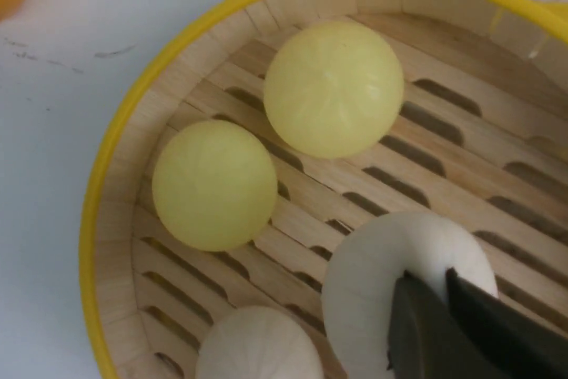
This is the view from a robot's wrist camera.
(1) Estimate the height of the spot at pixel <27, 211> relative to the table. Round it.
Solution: Its height is 0.00 meters.
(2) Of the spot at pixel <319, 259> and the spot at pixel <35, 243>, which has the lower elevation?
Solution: It's the spot at pixel <35, 243>.
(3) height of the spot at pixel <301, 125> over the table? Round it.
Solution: It's 0.06 meters up.
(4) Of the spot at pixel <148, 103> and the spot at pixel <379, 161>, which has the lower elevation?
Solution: It's the spot at pixel <379, 161>.
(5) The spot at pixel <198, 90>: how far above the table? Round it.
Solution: Its height is 0.03 meters.
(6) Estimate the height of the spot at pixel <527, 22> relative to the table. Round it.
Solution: It's 0.06 meters up.
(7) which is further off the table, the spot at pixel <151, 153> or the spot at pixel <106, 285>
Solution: It's the spot at pixel <106, 285>.
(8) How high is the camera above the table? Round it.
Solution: It's 0.24 meters up.
